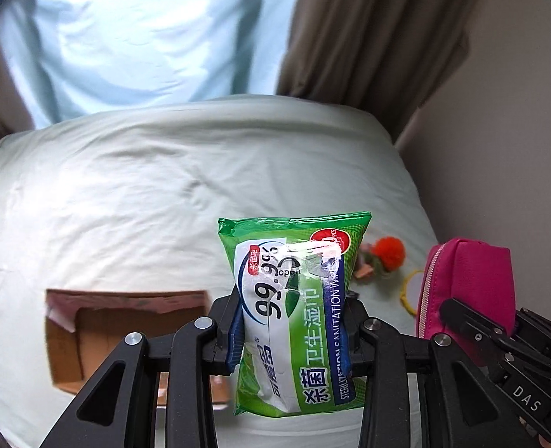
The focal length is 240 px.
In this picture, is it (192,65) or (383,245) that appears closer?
(383,245)

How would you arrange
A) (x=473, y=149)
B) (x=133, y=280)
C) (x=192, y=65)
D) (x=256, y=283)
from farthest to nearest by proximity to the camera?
(x=192, y=65), (x=473, y=149), (x=133, y=280), (x=256, y=283)

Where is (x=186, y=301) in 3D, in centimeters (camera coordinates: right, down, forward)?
(-14.4, 12.4, 35.2)

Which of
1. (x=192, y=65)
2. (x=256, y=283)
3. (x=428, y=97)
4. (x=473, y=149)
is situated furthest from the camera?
(x=192, y=65)

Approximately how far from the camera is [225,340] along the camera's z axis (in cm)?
7.0

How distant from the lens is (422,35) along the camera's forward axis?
18.48 inches

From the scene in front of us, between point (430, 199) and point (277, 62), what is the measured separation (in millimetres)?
686

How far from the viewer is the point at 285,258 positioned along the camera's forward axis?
0.081 meters

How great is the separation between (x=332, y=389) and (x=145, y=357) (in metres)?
0.065

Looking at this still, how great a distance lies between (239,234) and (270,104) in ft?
2.149

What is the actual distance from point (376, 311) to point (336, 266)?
448 mm

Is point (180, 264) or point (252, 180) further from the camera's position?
point (252, 180)

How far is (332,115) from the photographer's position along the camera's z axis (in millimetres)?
673

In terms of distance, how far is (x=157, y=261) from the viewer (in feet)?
1.400

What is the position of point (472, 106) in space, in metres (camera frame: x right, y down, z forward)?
(0.580, -0.350, 0.460)

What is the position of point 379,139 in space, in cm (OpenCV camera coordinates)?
(33.9, -27.8, 69.7)

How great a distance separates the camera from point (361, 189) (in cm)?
59.4

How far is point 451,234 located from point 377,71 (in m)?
0.605

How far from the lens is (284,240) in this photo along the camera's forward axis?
8.4cm

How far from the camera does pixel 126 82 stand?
2.218 feet

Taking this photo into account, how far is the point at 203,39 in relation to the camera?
615mm

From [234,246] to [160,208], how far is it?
45.7 cm

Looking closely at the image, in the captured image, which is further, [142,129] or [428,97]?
[428,97]
